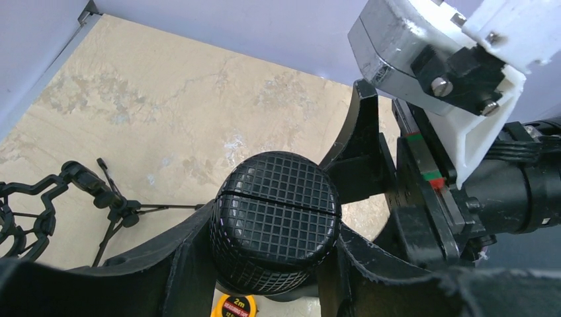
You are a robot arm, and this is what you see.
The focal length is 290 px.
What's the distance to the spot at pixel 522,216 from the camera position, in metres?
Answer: Roughly 0.137 m.
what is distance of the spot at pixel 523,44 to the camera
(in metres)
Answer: Maybe 0.070 m.
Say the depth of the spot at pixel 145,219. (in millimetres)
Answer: Approximately 446 mm.
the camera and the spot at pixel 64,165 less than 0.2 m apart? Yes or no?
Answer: No.
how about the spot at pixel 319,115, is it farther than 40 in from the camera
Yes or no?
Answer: No.
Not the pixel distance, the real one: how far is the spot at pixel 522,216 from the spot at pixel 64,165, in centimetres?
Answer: I get 35.4 cm.
